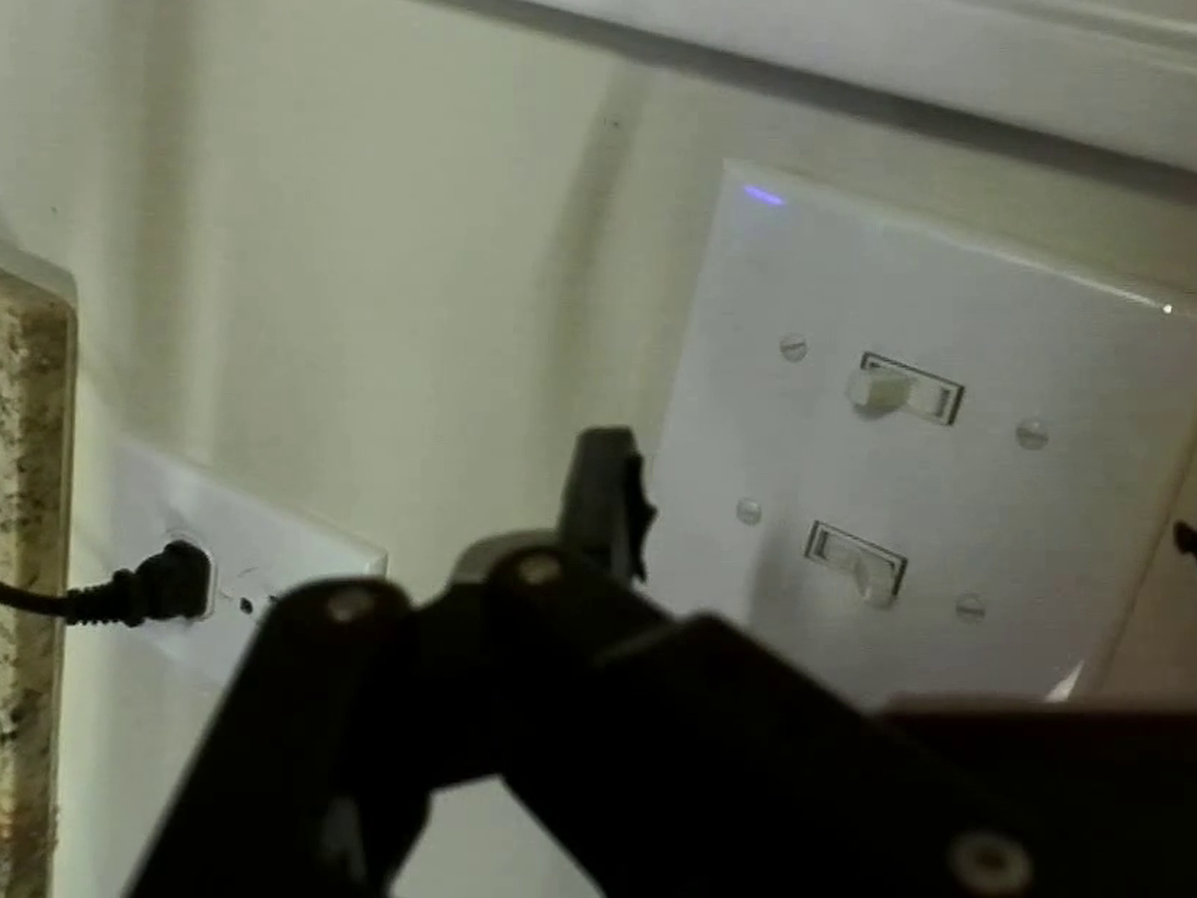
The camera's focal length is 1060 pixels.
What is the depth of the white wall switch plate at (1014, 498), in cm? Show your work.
True span ≈ 12.3 cm
Opposite edges: (672, 393), (1157, 539)
Apparent span = √((1157 − 672)² + (539 − 393)²) = 506 px
Distance from the camera = focal length × true span / apparent span = 1060 × 12.3 / 506 = 25.8 cm
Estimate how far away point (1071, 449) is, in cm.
23.9
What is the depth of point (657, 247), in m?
0.277
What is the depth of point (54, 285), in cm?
39.1
